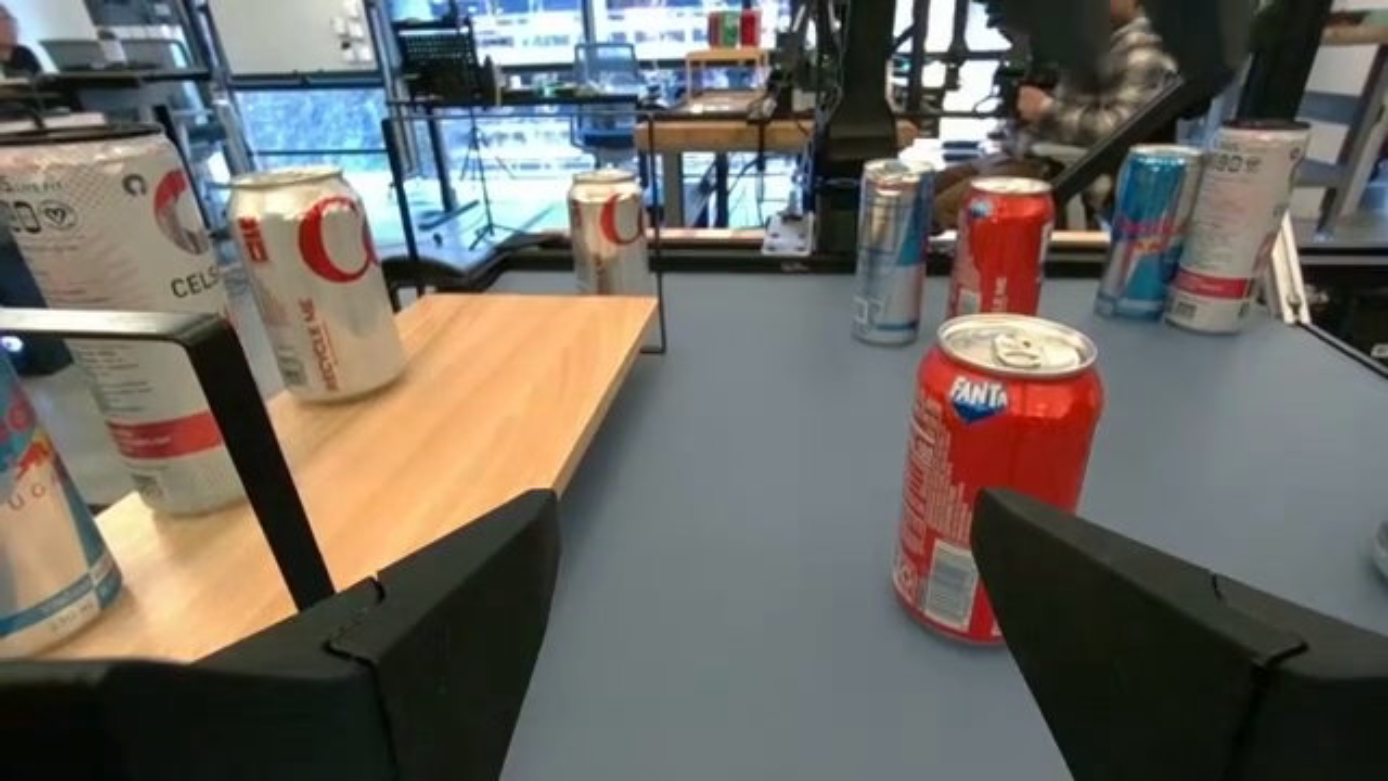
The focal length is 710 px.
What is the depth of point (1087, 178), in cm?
67.1
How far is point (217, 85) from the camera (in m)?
3.751
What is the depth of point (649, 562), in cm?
33.7
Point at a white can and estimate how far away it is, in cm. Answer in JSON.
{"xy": [1254, 159], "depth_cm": 49.8}
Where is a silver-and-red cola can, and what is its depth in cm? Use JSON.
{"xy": [300, 228], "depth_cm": 34.3}
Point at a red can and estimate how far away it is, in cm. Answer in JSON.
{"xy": [1009, 391], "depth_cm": 23.1}
